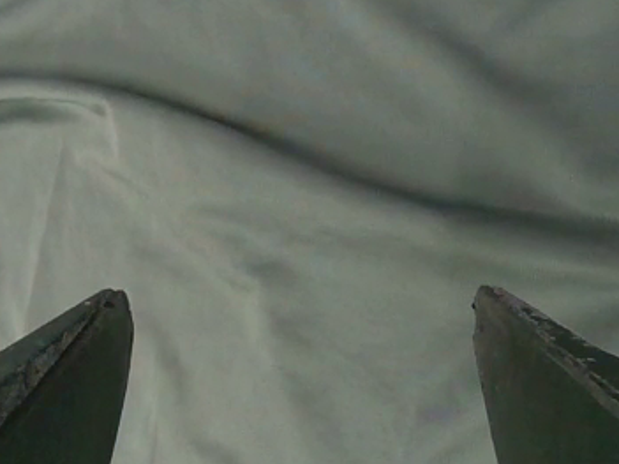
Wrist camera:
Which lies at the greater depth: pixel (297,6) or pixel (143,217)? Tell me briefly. Seen from the camera, of pixel (297,6) and pixel (143,217) the further one is pixel (143,217).
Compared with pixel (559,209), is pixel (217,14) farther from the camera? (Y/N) Y.
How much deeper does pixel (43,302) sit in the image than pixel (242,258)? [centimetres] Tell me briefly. Compared with pixel (242,258), pixel (43,302) is farther from the lens by 8.5 cm.
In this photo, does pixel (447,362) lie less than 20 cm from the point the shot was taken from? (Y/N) N.
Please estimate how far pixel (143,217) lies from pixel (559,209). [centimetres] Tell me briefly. As the crow flies, pixel (143,217) to pixel (559,209) is 21.1 cm.
